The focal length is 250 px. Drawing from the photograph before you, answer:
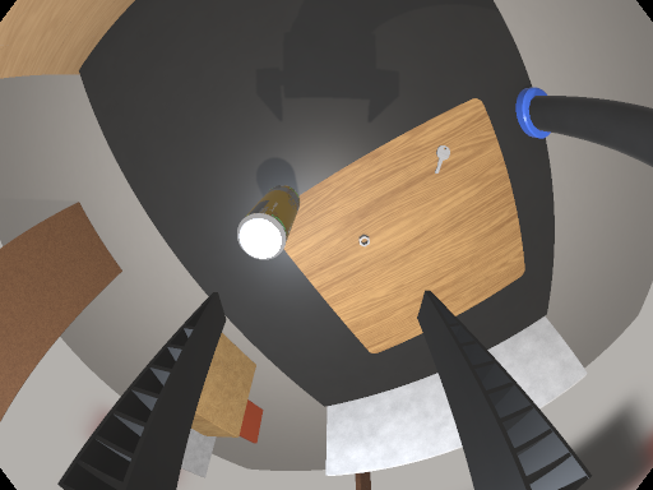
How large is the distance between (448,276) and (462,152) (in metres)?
0.226

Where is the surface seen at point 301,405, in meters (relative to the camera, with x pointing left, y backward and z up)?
(0.224, -1.884, -1.442)

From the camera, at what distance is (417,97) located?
289 millimetres

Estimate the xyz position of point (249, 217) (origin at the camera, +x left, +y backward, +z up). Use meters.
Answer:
(0.077, -0.235, 0.027)

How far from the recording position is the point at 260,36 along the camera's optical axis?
0.250m

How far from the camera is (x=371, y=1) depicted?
222 mm

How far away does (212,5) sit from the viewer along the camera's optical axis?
0.216 m

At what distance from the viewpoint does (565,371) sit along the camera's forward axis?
1.155ft

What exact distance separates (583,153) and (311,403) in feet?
9.251

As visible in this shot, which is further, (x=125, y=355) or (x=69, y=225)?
(x=125, y=355)

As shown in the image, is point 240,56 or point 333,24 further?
point 240,56

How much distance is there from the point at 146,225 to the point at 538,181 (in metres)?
1.618

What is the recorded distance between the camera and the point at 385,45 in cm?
25.5

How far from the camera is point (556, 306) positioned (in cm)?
138.7

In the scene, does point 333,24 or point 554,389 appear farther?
point 554,389

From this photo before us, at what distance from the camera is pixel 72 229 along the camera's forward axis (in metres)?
0.947

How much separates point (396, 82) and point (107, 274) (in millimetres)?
1787
